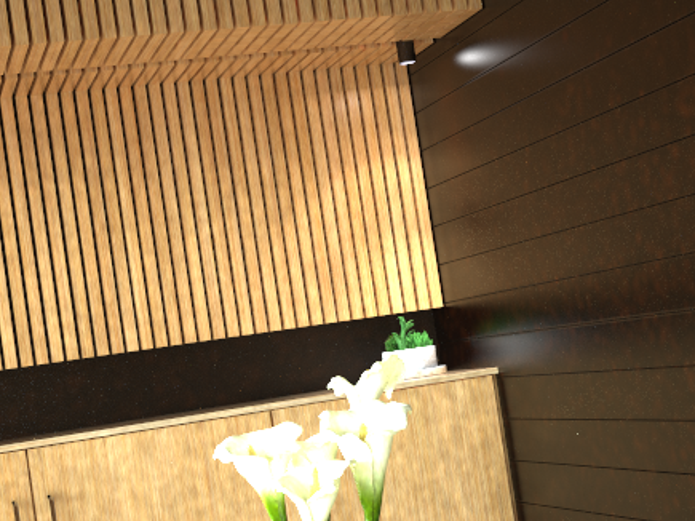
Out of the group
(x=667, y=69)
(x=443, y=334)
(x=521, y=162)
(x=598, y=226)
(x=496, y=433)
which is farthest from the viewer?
(x=443, y=334)

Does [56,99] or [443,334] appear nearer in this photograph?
[56,99]

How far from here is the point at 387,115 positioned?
321 inches

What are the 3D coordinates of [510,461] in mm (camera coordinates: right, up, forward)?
(858, -1057, 7475)

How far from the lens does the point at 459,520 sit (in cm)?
735

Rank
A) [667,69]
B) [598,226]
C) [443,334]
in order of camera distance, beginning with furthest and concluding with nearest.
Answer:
[443,334], [598,226], [667,69]

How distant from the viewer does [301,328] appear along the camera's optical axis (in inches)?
316

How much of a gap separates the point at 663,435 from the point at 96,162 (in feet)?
11.1

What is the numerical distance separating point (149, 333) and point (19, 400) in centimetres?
78

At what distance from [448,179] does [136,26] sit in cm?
208

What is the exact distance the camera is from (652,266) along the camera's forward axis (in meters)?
5.85

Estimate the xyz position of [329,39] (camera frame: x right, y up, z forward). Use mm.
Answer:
(-91, 1131, 7264)

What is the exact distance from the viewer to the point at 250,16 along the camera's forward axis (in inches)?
267

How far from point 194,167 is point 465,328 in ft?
5.70

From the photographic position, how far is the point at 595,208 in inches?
246

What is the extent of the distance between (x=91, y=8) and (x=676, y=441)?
10.6ft

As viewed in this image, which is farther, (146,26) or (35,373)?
(35,373)

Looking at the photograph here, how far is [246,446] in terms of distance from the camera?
1853 mm

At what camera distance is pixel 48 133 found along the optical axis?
7.72 m

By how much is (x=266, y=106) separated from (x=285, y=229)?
70cm

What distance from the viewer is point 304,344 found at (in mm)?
8029

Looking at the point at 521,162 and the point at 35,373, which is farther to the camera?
the point at 35,373

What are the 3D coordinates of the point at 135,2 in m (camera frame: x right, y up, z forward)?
(-0.99, 1.20, 6.57)
